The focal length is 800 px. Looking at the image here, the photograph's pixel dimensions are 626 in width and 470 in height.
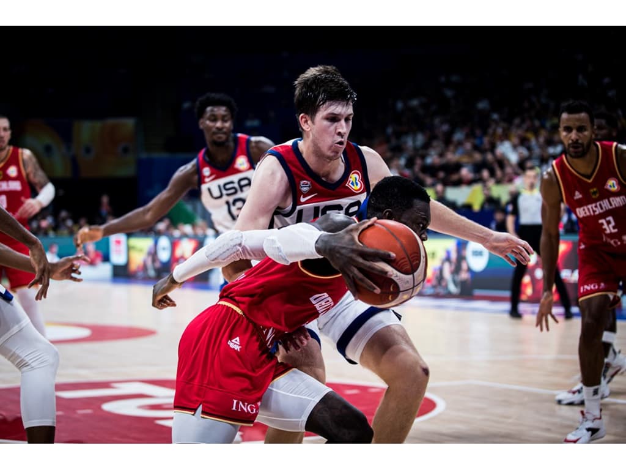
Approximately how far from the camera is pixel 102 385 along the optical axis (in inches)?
254

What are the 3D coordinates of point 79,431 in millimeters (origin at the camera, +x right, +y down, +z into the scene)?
(-1412, 1186, 4859)

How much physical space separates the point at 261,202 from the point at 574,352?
5.64 m

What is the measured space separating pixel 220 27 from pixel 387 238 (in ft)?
68.7

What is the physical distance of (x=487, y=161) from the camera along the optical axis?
17.0 metres

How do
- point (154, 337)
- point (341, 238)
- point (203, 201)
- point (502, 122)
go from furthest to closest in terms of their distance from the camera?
1. point (502, 122)
2. point (154, 337)
3. point (203, 201)
4. point (341, 238)

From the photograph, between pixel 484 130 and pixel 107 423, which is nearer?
pixel 107 423

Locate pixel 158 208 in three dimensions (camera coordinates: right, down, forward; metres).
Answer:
(-1.09, -0.18, 5.66)

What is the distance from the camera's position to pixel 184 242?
1658cm

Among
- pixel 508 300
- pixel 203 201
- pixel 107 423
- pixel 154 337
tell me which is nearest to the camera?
pixel 107 423

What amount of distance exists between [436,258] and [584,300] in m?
8.10

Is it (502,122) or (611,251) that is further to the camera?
(502,122)

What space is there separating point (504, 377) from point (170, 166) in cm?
1908

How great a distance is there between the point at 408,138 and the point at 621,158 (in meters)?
17.1

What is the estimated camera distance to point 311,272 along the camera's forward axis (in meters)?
3.03

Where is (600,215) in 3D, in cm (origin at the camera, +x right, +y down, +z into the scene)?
(192, -13, 536)

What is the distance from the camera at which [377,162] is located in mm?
3746

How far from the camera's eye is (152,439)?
4.63 m

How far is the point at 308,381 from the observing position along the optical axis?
10.3 feet

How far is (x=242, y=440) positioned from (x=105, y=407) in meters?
1.31

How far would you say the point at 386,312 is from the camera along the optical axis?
3816 millimetres

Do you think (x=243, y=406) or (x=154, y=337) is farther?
(x=154, y=337)

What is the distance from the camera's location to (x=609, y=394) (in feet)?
20.3
